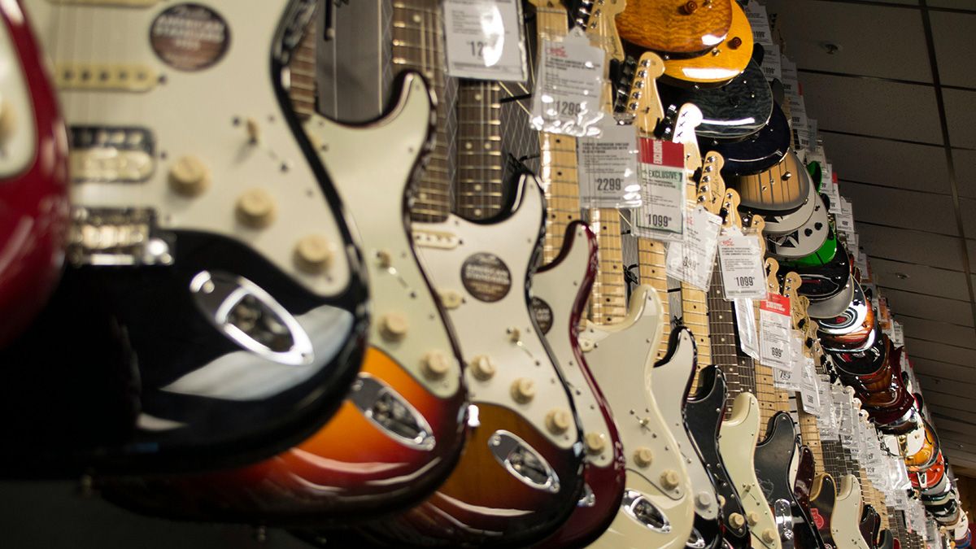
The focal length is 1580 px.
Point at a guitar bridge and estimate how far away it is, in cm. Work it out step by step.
Pixel: (116, 237)
Edges: (69, 233), (169, 243)
Size in pixels = √((169 - 69)² + (243 - 233)²) = 100 px
True size ≈ 5.3 cm
Distance = focal length · true size / size in pixels = 1580 · 5.3 / 100 = 83.7 cm
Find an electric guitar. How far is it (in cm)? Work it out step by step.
Pixel: (391, 369)
Edges: (309, 521), (407, 33)
Size in pixels = √((407 - 309)² + (521 - 33)²) = 498 px
True size ≈ 30.4 cm
Distance = focal length · true size / size in pixels = 1580 · 30.4 / 498 = 96.4 cm
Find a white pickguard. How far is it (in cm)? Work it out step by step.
Pixel: (387, 228)
Edges: (370, 126), (429, 389)
Size in pixels = √((429 - 370)² + (389 - 126)²) = 270 px
True size ≈ 17.4 cm
Distance = focal length · true size / size in pixels = 1580 · 17.4 / 270 = 101.8 cm
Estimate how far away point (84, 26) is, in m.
0.89
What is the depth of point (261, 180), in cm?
89.0
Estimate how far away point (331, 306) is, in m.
0.87
